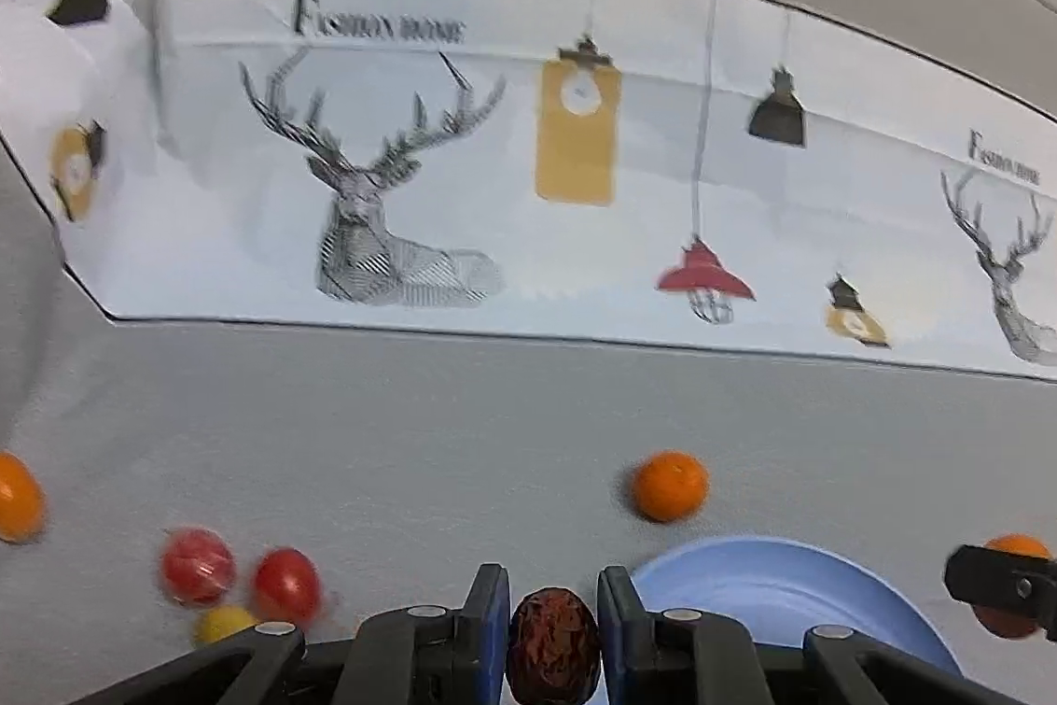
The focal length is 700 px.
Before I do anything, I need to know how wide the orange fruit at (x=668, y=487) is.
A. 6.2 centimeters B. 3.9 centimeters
B
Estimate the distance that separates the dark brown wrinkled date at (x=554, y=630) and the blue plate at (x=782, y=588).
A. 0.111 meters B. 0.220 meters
B
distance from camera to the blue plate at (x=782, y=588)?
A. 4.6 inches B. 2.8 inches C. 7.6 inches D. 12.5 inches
D
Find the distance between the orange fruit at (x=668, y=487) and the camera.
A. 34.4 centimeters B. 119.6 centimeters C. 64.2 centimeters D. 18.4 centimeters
A
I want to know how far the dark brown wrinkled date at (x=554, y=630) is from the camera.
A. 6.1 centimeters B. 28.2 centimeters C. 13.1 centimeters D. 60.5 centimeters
C
